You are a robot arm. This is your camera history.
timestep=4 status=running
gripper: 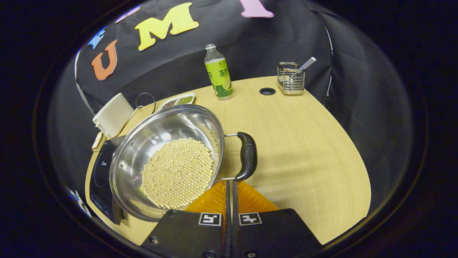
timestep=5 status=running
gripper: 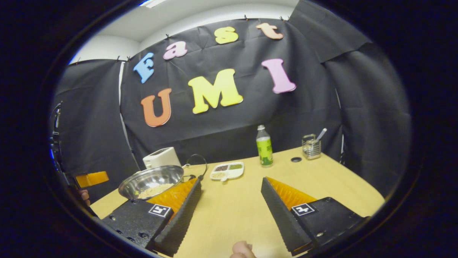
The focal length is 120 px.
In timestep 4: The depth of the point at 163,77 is 56.8 cm.
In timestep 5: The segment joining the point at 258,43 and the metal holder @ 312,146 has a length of 97.6 cm.
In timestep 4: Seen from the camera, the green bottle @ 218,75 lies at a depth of 32.9 cm.
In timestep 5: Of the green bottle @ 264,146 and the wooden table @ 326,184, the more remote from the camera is the green bottle.
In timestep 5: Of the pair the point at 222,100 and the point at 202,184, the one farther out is the point at 222,100.
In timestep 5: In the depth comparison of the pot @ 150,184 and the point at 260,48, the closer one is the pot @ 150,184.
